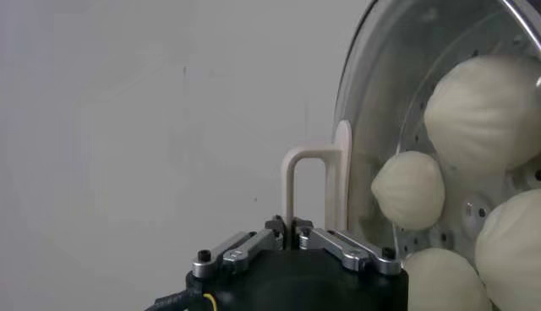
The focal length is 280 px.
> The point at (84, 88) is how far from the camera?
Close to 18.9 inches.
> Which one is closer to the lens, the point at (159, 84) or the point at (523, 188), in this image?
Going with the point at (523, 188).
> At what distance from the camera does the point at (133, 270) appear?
The point at (133, 270) sits about 20.3 inches away.
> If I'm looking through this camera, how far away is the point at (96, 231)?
I'd say 19.9 inches.
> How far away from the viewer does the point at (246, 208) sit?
Estimated at 20.4 inches.
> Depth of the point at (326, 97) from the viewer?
Estimated at 19.7 inches.
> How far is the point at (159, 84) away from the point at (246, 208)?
Best guess: 10.6 inches.
